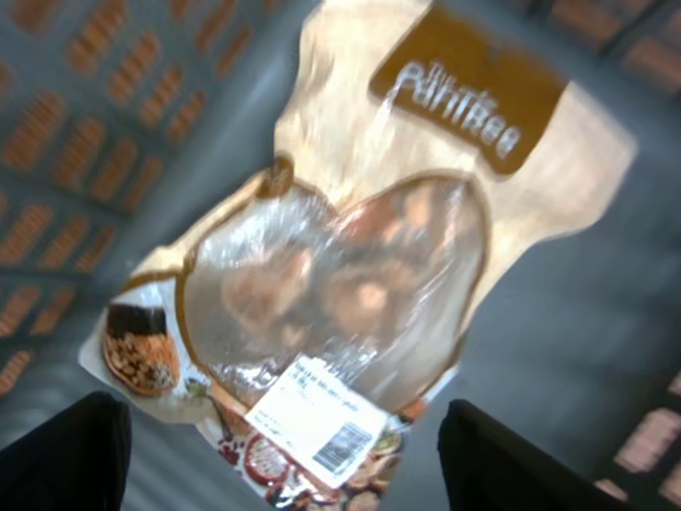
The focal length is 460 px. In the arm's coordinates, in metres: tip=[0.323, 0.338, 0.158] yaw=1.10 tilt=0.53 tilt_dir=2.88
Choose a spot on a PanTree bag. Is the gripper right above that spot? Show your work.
PanTree bag: pixel (277, 335)
Spot straight below the gripper: (307, 352)
Gap right in the image: about -0.013 m
Gap up in the image: about 0.007 m
Image right, in the arm's axes = (cos(yaw), sin(yaw)) = (cos(1.10), sin(1.10)) = (0.454, 0.891)
Image up, in the arm's axes = (-sin(yaw), cos(yaw)) = (-0.891, 0.454)
Move = gap right * image right + gap up * image up = -0.013 * (0.454, 0.891) + 0.007 * (-0.891, 0.454) = (-0.012, -0.008) m
Target = tip + move = (0.323, 0.338) + (-0.012, -0.008) = (0.311, 0.330) m
Distance to move = sqrt((-0.012)^2 + (-0.008)^2) = 0.014 m
Lined up (within 0.02 m)? 0.014 < 0.02, so yes
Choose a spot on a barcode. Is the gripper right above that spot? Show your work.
Barcode: pixel (341, 452)
Spot straight below the gripper: (307, 352)
Gap right in the image: about 0.014 m
Gap up in the image: about -0.040 m
Image right, in the arm's axes = (cos(yaw), sin(yaw)) = (cos(1.10), sin(1.10)) = (0.454, 0.891)
Image up, in the arm's axes = (-sin(yaw), cos(yaw)) = (-0.891, 0.454)
Move = gap right * image right + gap up * image up = 0.014 * (0.454, 0.891) + (-0.040) * (-0.891, 0.454) = (0.042, -0.006) m
Target = tip + move = (0.323, 0.338) + (0.042, -0.006) = (0.365, 0.332) m
Distance to move = sqrt(0.042^2 + (-0.006)^2) = 0.042 m
Lined up (within 0.02 m)? 0.042 >= 0.02, so no
